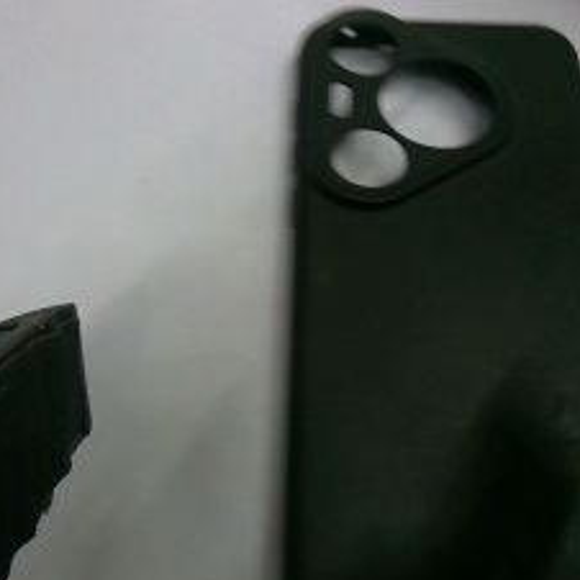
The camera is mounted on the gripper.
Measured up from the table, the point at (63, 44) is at 0.0 centimeters.
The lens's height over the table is 12.2 centimeters.
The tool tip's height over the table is 1.8 centimeters.
